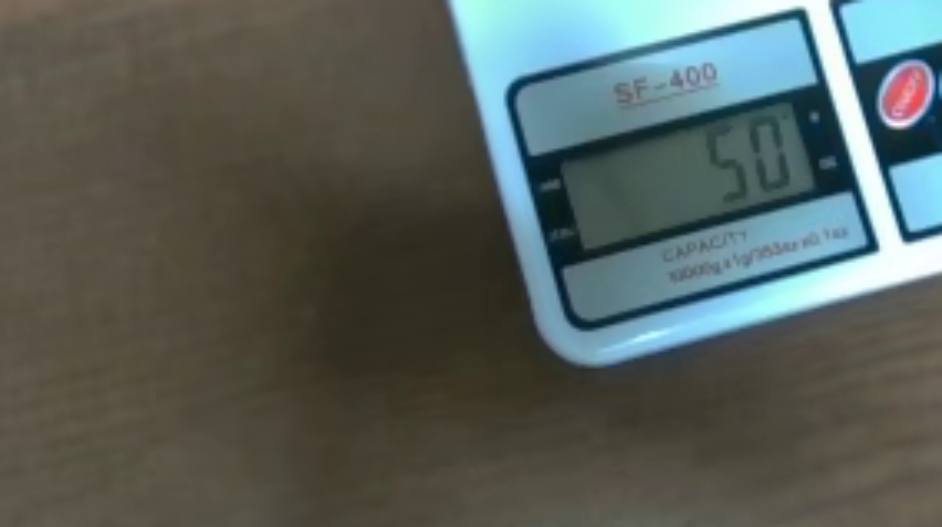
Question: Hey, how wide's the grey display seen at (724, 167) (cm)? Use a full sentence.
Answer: The width of the grey display seen at (724, 167) is 2.0 centimetres.

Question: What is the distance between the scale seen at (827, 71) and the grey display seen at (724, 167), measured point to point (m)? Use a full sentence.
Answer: In the real scene, the scale seen at (827, 71) and the grey display seen at (724, 167) are separated by 0.031 metres, point to point.

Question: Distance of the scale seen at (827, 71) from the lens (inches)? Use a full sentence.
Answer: The distance between the lens and the scale seen at (827, 71) is 9.1 inches.

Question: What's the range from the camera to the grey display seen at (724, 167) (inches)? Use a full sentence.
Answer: The distance from the camera to the grey display seen at (724, 167) is 8.9 inches.

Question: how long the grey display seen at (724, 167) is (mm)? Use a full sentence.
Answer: Lengthwise, the grey display seen at (724, 167) comes in at around 51 millimetres.

